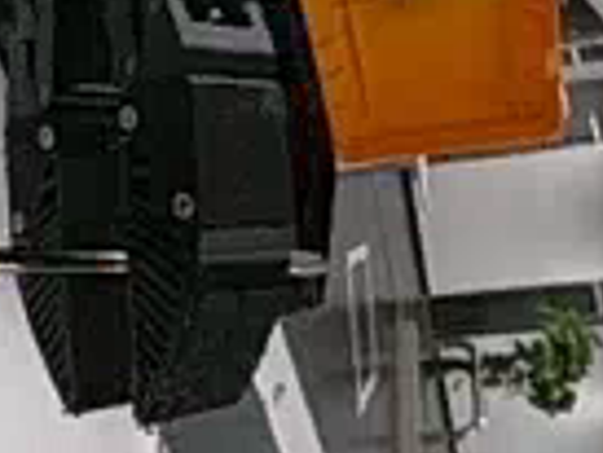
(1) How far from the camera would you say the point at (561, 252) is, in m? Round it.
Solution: around 9.52 meters
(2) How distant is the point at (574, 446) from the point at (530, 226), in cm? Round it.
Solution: around 242 centimeters
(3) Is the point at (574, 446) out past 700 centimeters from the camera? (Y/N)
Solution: Y
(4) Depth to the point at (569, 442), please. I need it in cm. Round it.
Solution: around 997 centimeters
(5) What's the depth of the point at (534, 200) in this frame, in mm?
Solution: around 9457 millimeters
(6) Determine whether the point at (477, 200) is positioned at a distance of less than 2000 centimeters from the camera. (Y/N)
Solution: Y
